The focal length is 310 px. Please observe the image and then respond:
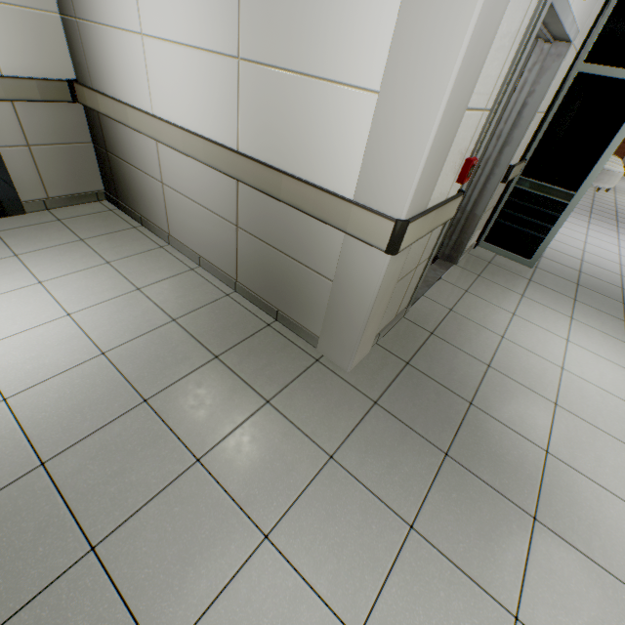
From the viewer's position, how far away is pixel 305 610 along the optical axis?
4.09 feet

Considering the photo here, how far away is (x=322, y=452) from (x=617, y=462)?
1.94 m

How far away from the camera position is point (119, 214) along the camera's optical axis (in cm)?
347

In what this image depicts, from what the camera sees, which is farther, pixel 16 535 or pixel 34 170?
pixel 34 170

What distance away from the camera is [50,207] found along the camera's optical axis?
330 centimetres

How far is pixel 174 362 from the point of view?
206 centimetres

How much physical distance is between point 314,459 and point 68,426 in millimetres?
1315

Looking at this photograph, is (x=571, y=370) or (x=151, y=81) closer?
(x=151, y=81)

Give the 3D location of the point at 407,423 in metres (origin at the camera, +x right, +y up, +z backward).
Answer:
(0.61, -0.71, -1.99)

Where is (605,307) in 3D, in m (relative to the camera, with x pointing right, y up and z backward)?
(3.41, 0.06, -3.63)

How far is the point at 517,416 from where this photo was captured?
2178 mm

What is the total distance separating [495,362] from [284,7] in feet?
8.88

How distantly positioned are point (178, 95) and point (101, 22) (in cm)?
99

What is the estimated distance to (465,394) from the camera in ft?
7.41

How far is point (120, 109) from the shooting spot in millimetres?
2617

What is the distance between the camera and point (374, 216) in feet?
5.15

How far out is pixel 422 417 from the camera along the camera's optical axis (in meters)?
2.04

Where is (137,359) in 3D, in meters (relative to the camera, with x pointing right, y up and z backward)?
(-1.14, -0.31, -2.03)

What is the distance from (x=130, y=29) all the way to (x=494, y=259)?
4390mm

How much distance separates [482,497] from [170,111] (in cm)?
324

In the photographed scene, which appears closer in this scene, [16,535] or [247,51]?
[16,535]

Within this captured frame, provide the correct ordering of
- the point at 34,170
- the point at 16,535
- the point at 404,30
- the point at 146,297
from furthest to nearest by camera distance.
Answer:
1. the point at 34,170
2. the point at 146,297
3. the point at 16,535
4. the point at 404,30

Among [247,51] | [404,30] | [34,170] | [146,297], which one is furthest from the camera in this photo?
[34,170]
